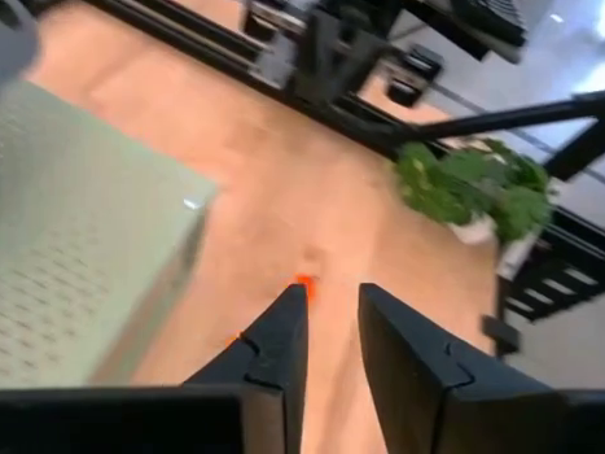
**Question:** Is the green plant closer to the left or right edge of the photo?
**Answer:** right

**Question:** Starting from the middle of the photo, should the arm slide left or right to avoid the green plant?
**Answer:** left

